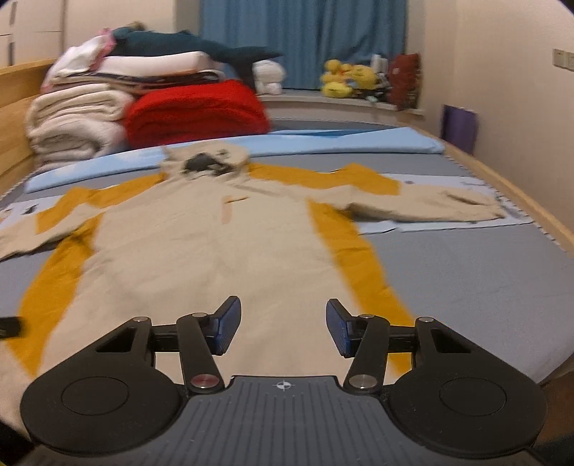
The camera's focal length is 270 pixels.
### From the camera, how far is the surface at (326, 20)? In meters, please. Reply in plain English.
The camera sees the surface at (326, 20) at a depth of 1.548 meters.

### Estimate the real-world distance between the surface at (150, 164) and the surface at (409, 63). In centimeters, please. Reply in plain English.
The surface at (150, 164) and the surface at (409, 63) are 147.3 centimeters apart.

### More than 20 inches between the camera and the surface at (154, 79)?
Yes

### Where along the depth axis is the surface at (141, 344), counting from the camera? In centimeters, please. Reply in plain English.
In camera coordinates, the surface at (141, 344) has a depth of 6.9 centimeters.

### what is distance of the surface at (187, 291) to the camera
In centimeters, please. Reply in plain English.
The surface at (187, 291) is at a depth of 31.4 centimeters.

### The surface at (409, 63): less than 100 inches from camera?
Yes

